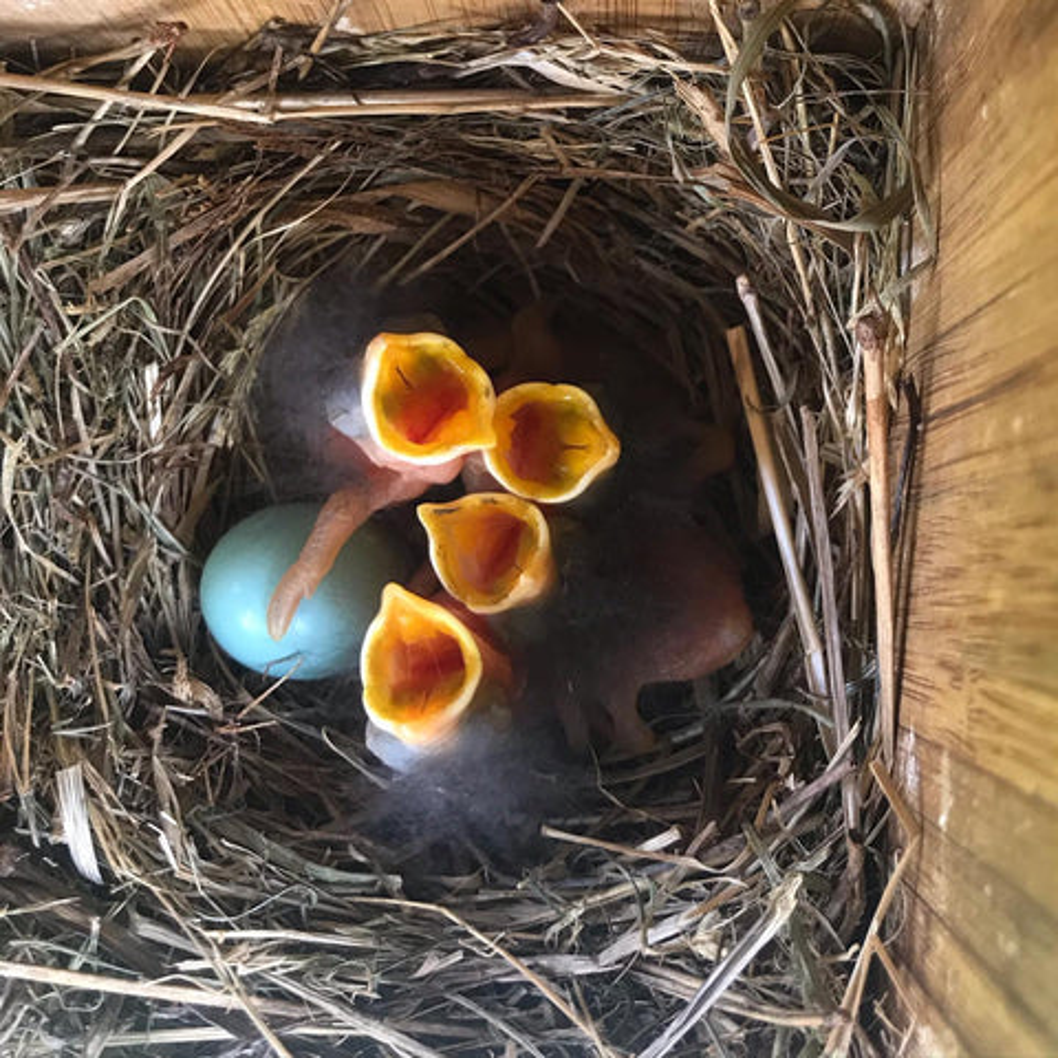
10 millimeters of clearance, enough for the baby bird seen at [364, 417]? Yes or no?
no

Give an estimate of the overall length of the twig seen at [880, 516].
About 40 millimeters.

Looking at the picture, what's the actual width of the blue egg seen at [316, 616]?
Close to 18 millimeters.

